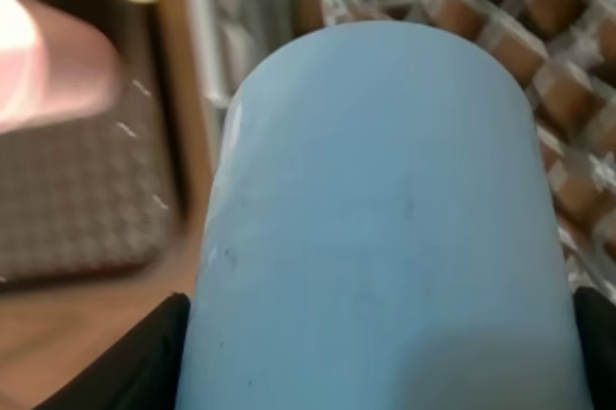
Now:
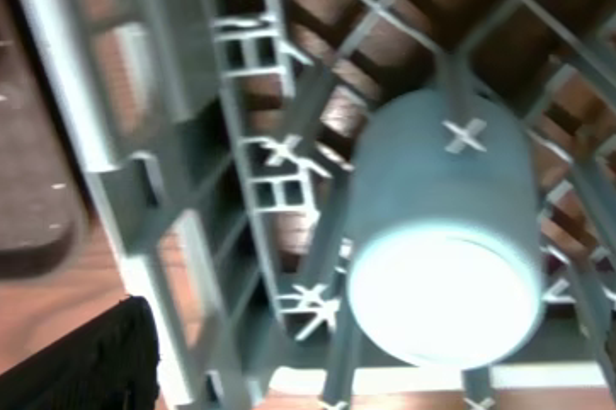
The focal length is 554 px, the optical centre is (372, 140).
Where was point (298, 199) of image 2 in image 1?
hidden
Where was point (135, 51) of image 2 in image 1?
[241, 49]
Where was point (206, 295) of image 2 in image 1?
hidden
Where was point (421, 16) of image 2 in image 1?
hidden
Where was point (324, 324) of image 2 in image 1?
hidden
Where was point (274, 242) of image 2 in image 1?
hidden
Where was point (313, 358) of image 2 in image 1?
hidden
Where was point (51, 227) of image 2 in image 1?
[148, 240]
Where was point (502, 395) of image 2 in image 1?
out of view
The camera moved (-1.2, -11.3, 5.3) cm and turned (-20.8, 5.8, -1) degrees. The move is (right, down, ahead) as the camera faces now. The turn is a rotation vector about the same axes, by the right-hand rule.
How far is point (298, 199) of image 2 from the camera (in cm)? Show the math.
Same point in image 1: hidden, so can't triangulate
Depth ≈ 26.0 cm
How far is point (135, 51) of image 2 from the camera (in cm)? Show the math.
Same point in image 1: (241, 49)
Lens distortion: small
Without the rotation = (241, 49) rotated by (20.8, -5.8, 1) degrees = (159, -192)
Disparity in y = -192 − 51 = -243 px
Pixels from centre = -192 − 140 = -332 px
Depth = (focal length × move down − pixels from centre × move ahead) ÷ disparity = (554 × (-11.3) − (-332) × 5.3) ÷ (-243) = (-6260.2 − (-1759.6)) ÷ (-243) = -4500.6 ÷ (-243) = 18.5 cm
